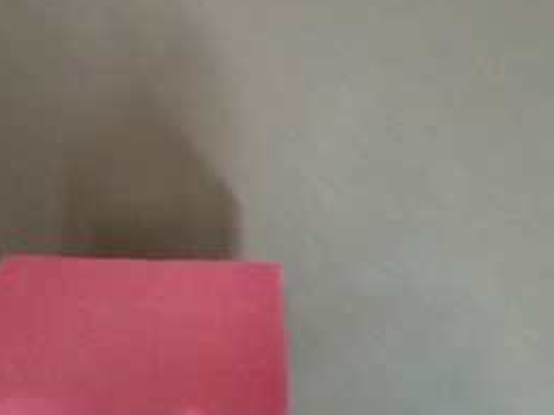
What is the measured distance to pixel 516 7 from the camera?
0.642ft

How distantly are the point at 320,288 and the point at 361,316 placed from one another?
0.044 feet

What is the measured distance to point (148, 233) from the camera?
7.82 inches

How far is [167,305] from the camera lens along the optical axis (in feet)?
0.51

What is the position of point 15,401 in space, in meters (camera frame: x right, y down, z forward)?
(-0.041, 0.031, 0.127)

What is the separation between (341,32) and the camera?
7.52 inches

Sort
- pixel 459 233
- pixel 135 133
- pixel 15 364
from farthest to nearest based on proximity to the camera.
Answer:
pixel 459 233 > pixel 135 133 > pixel 15 364

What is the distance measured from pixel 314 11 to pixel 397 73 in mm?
24

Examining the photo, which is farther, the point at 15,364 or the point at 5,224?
the point at 5,224

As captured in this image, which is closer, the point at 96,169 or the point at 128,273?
the point at 128,273

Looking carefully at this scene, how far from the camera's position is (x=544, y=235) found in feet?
0.70

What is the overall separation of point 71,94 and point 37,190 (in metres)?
0.03

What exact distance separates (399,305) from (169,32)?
3.53 inches

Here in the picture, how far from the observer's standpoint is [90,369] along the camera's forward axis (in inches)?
5.28

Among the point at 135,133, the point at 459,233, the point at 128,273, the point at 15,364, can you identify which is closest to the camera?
the point at 15,364

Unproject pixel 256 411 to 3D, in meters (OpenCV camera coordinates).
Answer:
(-0.003, 0.032, 0.130)

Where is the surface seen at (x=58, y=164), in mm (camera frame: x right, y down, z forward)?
(-52, -10, 190)

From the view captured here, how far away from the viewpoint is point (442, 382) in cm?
22.4

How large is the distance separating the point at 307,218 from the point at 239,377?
2.89 inches

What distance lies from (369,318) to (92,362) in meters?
0.10

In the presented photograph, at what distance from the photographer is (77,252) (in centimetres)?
19.7

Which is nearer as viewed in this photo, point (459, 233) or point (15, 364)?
point (15, 364)

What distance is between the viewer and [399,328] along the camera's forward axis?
0.22m
